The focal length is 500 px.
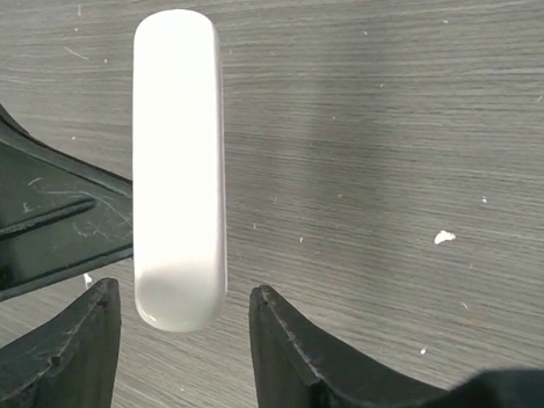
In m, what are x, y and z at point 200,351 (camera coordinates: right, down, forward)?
(-0.051, 0.105, 0.347)

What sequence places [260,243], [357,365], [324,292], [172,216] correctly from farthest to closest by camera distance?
[260,243] → [324,292] → [172,216] → [357,365]

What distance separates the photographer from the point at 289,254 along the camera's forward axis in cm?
32.5

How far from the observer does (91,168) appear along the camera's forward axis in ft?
0.588

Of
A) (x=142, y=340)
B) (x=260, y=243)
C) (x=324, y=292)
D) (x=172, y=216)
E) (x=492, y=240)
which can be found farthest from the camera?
(x=142, y=340)

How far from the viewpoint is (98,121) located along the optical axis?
1.380ft

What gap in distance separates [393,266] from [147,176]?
0.593ft

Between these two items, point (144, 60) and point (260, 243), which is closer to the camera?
point (144, 60)

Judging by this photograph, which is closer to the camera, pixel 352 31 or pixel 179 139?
pixel 179 139

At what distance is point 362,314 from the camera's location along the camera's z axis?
300 millimetres

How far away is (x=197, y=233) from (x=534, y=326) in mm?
190

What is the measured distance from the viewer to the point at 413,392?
73mm

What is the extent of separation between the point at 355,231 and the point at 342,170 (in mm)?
38

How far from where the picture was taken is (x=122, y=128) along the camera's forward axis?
0.406 metres

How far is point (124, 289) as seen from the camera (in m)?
0.386

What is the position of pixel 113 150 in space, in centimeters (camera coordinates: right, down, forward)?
(-13.3, -4.5, 40.8)

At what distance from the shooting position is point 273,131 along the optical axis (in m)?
0.341

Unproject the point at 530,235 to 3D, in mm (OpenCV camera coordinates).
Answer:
(126, 16, 269)

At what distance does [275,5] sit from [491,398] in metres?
0.349

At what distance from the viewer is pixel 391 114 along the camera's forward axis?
0.308 meters

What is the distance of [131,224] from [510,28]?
22.5 cm

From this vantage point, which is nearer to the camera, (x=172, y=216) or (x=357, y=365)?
(x=357, y=365)

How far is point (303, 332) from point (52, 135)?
1.353ft
